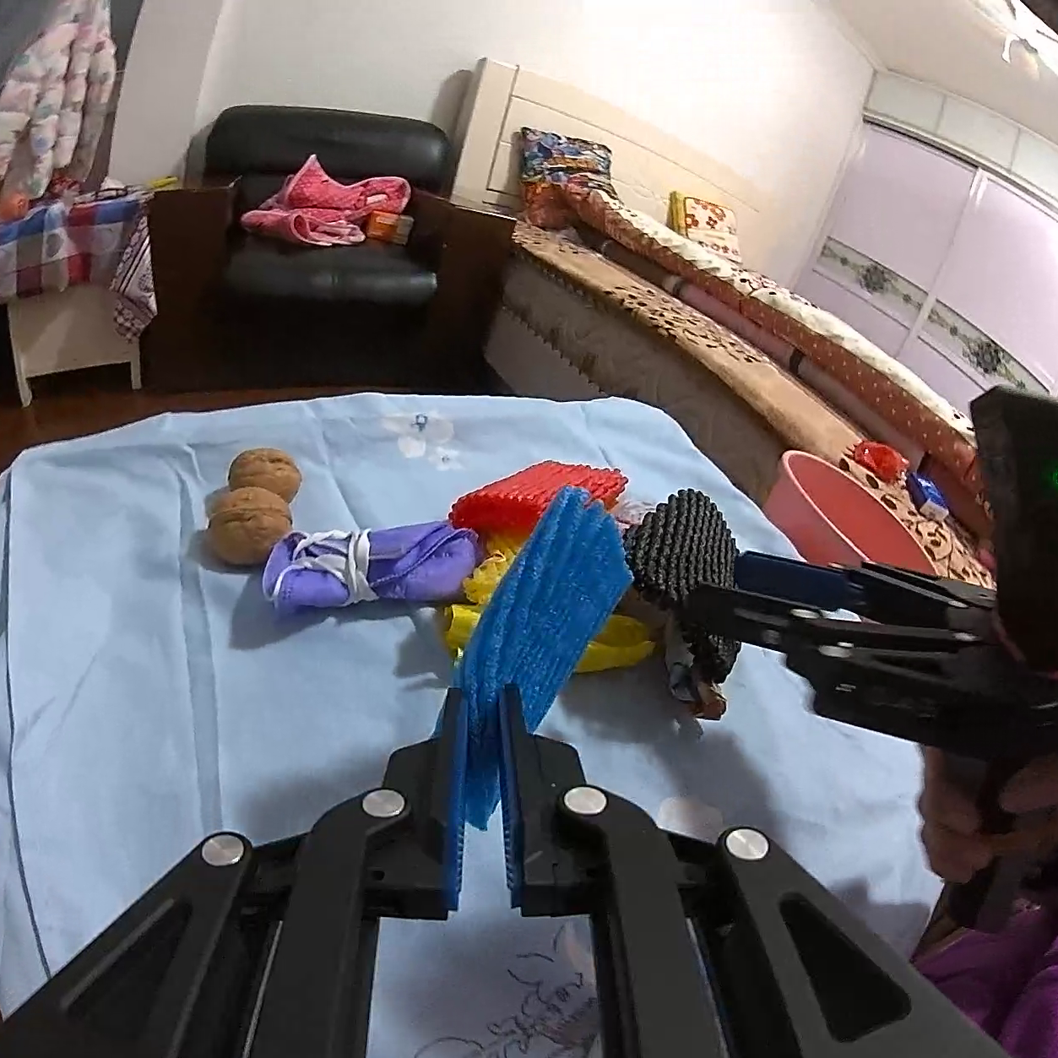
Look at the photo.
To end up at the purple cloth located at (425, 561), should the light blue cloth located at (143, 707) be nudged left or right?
right
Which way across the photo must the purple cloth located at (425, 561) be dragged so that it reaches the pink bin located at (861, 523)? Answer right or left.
right
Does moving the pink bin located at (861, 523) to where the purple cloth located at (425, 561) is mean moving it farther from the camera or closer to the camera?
closer
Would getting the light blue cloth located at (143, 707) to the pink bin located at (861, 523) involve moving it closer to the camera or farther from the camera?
farther
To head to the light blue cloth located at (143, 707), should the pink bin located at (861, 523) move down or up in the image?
down
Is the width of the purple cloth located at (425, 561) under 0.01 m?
no
